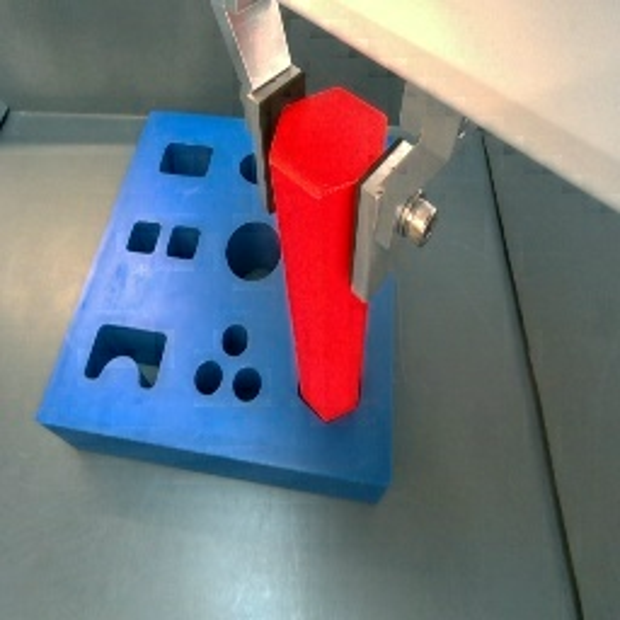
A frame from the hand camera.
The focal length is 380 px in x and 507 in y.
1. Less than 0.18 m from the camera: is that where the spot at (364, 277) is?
yes
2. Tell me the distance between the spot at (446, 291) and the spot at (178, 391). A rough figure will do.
0.23 m
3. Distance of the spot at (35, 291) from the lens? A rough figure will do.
0.33 m
